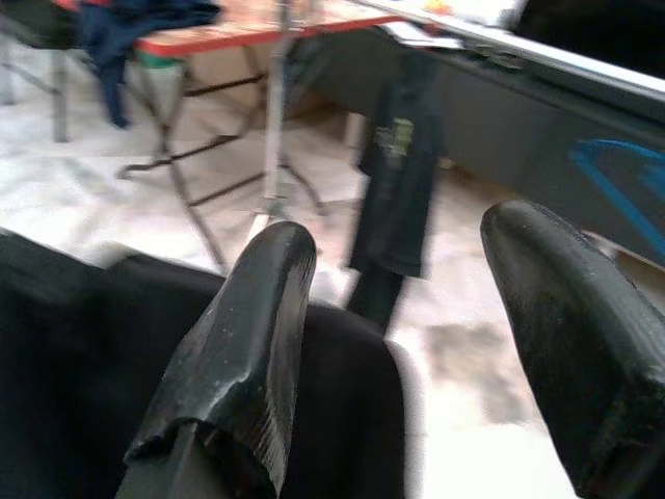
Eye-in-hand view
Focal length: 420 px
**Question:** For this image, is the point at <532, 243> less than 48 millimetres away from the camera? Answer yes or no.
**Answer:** no

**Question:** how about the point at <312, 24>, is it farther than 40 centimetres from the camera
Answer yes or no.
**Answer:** yes

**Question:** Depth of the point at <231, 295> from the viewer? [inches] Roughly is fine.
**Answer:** 3 inches

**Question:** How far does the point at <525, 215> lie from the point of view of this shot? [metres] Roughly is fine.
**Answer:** 0.08 metres

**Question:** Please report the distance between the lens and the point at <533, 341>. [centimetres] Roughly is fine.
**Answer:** 8 centimetres

